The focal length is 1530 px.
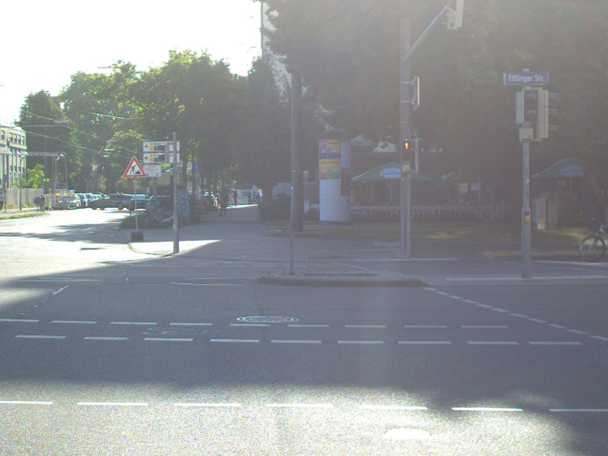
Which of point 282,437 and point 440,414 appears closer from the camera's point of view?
point 282,437

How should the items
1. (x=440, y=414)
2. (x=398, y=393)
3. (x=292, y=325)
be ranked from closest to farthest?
(x=440, y=414)
(x=398, y=393)
(x=292, y=325)

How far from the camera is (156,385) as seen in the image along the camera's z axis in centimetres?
1259

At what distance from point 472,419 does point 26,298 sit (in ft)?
38.9

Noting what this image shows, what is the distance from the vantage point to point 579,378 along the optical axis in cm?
1378

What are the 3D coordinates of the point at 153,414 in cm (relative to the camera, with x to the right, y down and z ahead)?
(-108, 133, 1096)

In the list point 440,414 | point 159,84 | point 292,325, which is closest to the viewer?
point 440,414

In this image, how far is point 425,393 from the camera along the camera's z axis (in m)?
12.4

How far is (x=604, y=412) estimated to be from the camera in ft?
38.2

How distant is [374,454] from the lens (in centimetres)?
958

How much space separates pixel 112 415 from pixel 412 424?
2147 millimetres

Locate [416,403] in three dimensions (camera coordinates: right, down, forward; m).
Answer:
(0.87, 1.35, 11.85)

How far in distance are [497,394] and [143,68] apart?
222 ft

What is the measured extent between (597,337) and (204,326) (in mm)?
4571

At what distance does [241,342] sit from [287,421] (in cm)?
560

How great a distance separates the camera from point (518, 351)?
1590cm

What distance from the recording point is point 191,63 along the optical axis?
2981 inches

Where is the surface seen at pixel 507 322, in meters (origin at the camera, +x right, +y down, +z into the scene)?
(2.52, 1.16, 18.96)

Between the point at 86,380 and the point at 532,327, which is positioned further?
the point at 532,327

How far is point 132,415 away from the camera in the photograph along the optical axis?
1097cm

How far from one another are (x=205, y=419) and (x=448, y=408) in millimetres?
1986

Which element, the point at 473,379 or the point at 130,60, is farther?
the point at 130,60

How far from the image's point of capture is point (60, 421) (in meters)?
10.5
